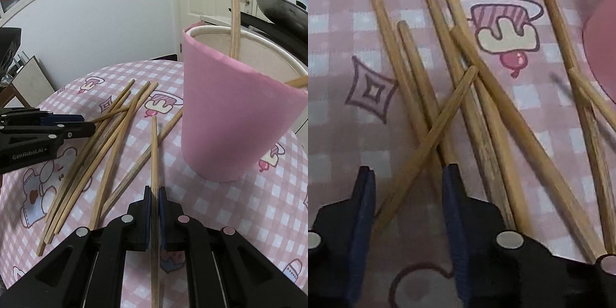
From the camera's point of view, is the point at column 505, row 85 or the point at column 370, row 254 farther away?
The point at column 505, row 85.
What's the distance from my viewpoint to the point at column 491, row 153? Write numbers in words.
Fifteen centimetres.
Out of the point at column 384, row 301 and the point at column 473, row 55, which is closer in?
The point at column 384, row 301.
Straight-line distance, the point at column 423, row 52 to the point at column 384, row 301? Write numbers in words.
Eleven centimetres.
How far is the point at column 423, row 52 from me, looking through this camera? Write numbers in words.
Sixteen centimetres.
